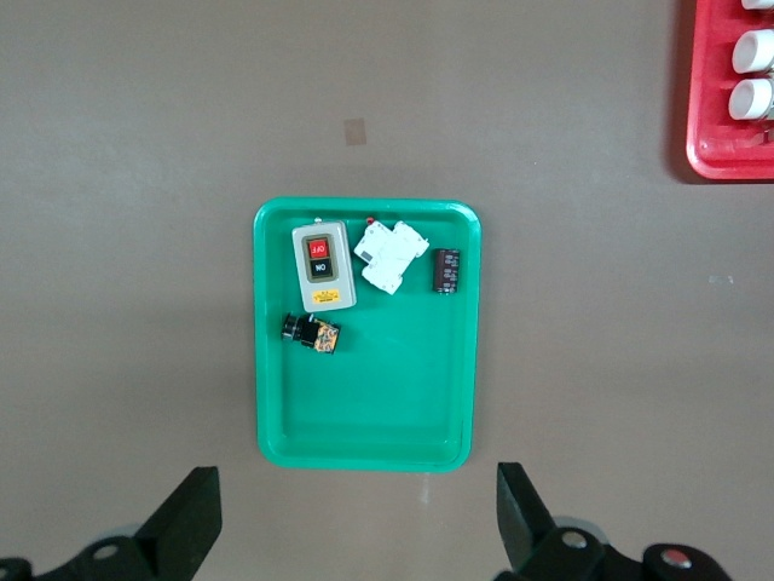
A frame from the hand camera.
- Tell me the width of the green tray in the real world.
- 0.263 m.
